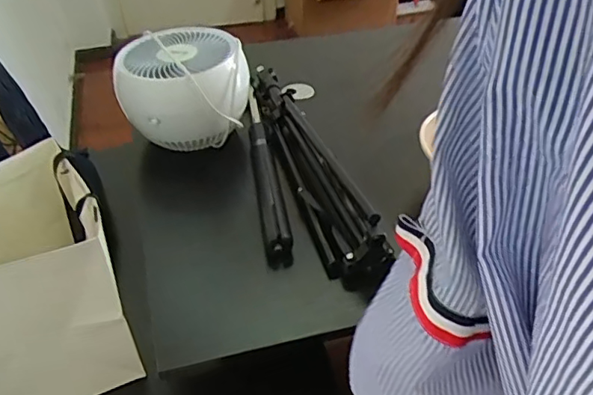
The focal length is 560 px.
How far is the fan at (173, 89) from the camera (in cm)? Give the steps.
Endpoints: (113, 89), (250, 89)
Physical size ≈ 20.5 cm
Apparent size = 250 − 113 = 137 px
Distance from the camera = focal length × physical size ÷ apparent size = 560 × 20.5 ÷ 137 = 83.8 cm
